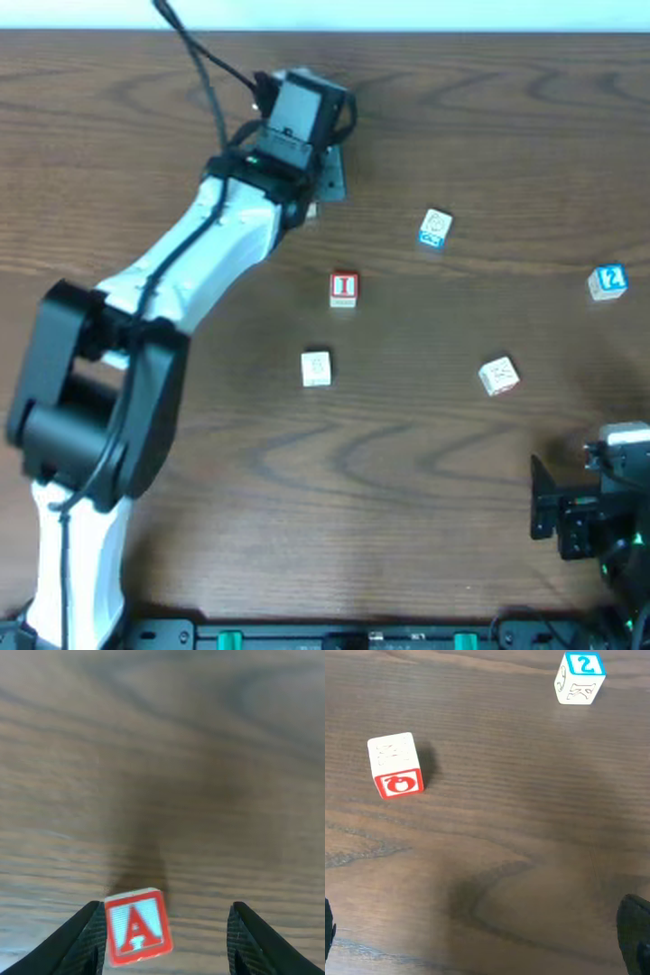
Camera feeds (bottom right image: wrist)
- fingertips to the picture block at <396, 765> under 50 millimetres? Answer yes or no.
- no
